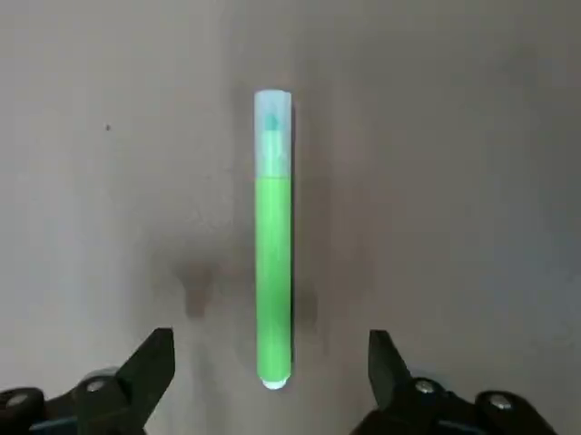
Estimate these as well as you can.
fingertip distance (the green pen near (x=273, y=246))	4 cm
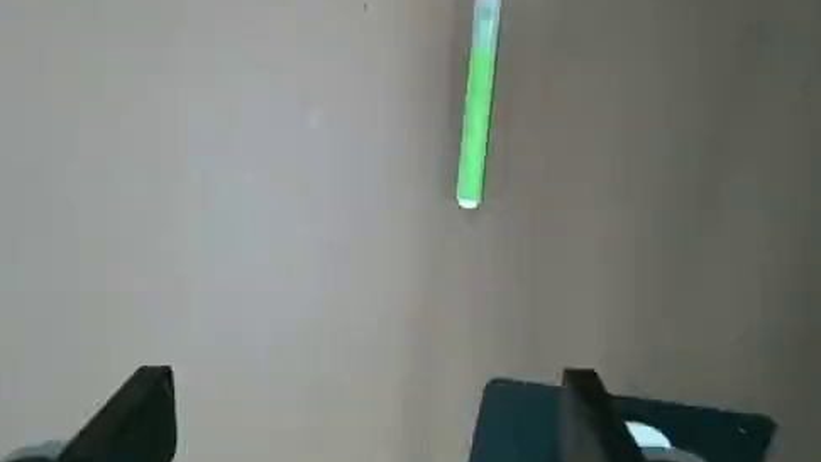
fingertip distance (the green pen near (x=479, y=102))	27 cm
